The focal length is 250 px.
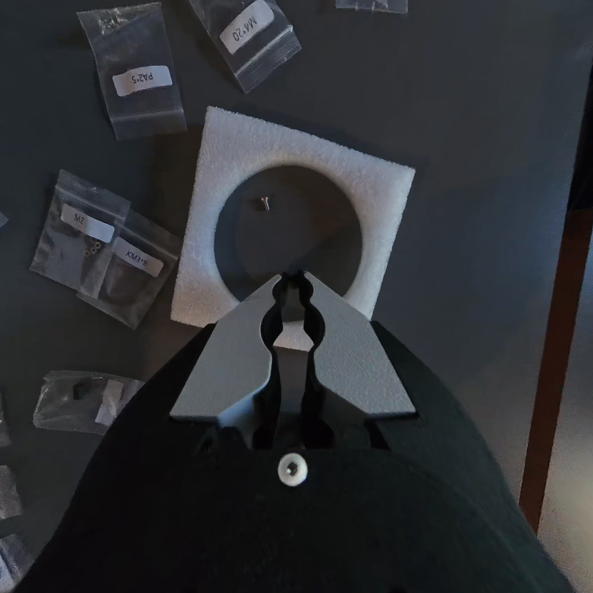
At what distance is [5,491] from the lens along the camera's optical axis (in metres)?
0.17

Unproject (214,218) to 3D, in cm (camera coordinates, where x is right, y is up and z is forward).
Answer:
(-4.6, 4.4, 14.0)

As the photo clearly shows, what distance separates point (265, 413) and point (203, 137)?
139mm

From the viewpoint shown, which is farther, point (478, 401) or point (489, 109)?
point (478, 401)

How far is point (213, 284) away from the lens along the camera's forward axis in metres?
0.15

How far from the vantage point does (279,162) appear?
0.14 metres

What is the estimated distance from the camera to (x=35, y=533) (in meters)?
0.17

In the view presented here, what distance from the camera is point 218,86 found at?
14.0cm

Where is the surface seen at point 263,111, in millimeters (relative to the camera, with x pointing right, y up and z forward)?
(-19, 107, 144)

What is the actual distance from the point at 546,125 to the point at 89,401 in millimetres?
340

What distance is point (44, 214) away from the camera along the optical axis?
144 millimetres

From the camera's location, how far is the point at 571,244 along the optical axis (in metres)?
0.17

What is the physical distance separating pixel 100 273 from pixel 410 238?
195mm

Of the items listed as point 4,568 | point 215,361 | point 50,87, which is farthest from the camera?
point 4,568

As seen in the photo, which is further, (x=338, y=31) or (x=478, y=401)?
(x=478, y=401)

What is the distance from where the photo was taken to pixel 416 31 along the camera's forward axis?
14.2 centimetres

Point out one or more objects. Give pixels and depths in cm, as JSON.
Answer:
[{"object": "white square foam block", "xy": [288, 150], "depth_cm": 13.6}, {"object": "small silver screw", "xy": [267, 205], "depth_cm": 15.1}]

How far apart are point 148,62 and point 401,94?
14.4 cm
